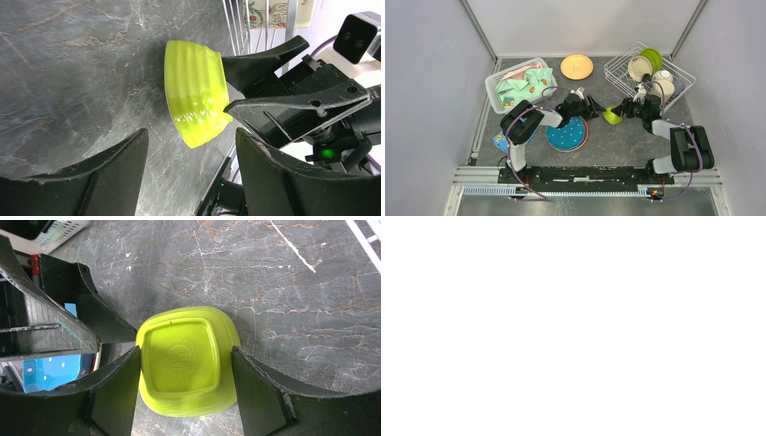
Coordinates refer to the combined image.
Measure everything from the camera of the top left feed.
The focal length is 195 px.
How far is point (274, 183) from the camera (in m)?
0.08
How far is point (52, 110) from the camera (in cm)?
11.4
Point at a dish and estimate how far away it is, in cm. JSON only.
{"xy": [195, 89], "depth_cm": 16.2}
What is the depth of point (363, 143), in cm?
25.4
